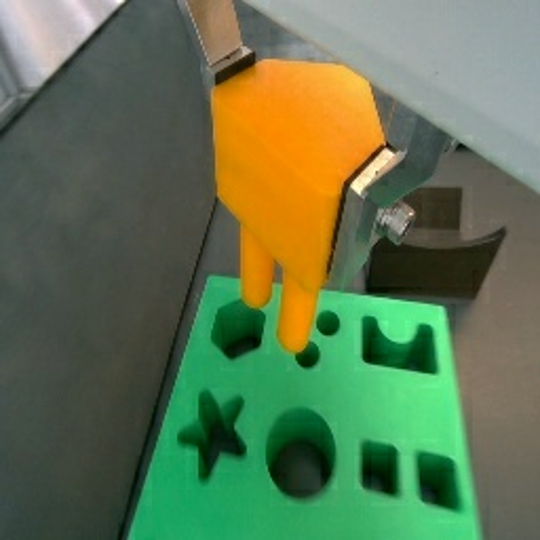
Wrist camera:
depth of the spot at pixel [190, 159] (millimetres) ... 464
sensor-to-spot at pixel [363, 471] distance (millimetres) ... 272
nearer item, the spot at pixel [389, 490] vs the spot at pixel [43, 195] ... spot at pixel [389, 490]
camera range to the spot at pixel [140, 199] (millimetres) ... 382
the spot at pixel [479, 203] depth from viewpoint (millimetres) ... 439
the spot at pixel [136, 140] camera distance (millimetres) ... 403
